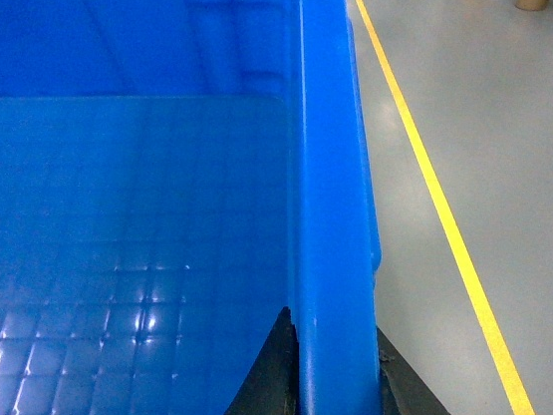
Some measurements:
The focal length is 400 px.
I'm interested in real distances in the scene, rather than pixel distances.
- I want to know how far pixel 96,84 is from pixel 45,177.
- 80 mm.
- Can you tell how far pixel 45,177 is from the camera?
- 291 mm.
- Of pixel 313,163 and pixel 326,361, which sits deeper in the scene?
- Pixel 313,163.
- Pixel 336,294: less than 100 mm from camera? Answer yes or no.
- Yes.
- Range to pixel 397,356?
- 77 mm.
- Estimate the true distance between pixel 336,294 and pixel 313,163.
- 32 mm.
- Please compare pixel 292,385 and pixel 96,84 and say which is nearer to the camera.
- Pixel 292,385.
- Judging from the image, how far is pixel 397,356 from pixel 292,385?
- 22 mm.
